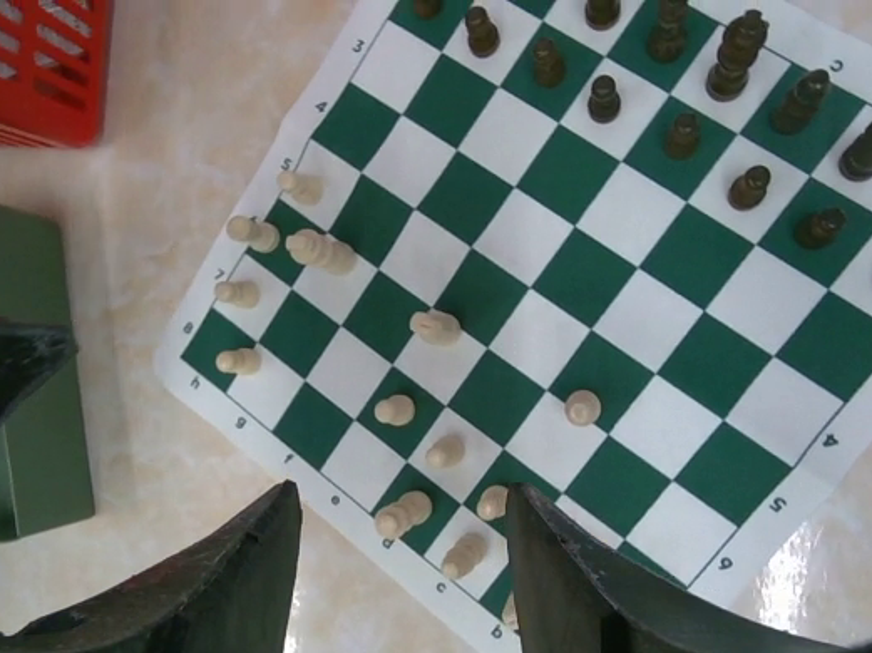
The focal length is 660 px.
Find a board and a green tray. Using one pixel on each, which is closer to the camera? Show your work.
Board: at (745, 359), depth: about 30.4 cm
Green tray: at (27, 484), depth: about 36.8 cm
Depths: 30.4 < 36.8
Closer: board
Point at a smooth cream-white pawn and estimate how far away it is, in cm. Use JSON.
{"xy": [313, 250], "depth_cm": 31.4}
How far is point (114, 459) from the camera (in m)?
0.411
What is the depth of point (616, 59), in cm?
31.5
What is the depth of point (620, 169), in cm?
31.7
